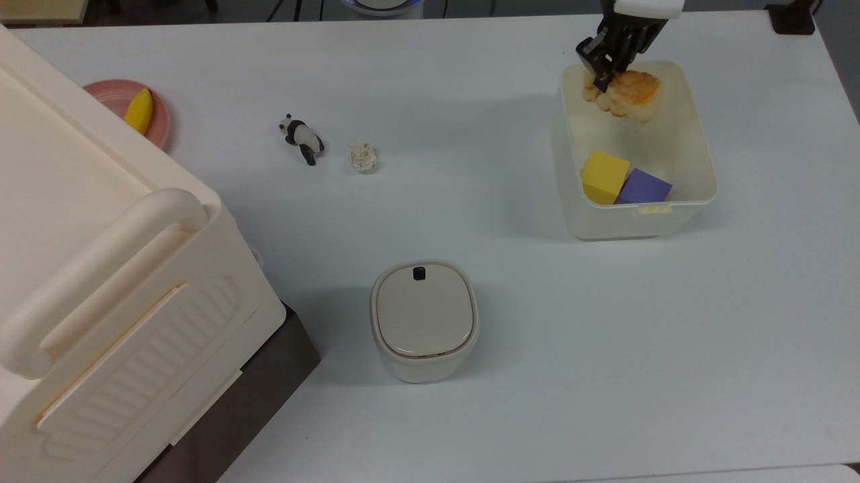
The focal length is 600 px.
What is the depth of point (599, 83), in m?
0.77
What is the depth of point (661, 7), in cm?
58.0
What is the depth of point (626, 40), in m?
0.69
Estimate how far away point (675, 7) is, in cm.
57.9
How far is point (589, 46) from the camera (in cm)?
69.5
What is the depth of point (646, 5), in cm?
58.1
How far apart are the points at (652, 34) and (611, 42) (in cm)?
7.9
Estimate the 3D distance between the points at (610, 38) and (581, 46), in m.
0.03
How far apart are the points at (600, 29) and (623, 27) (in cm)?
2.6
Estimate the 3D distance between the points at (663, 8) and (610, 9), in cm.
9.4
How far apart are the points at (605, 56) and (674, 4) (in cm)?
17.7
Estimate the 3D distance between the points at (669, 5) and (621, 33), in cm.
11.8
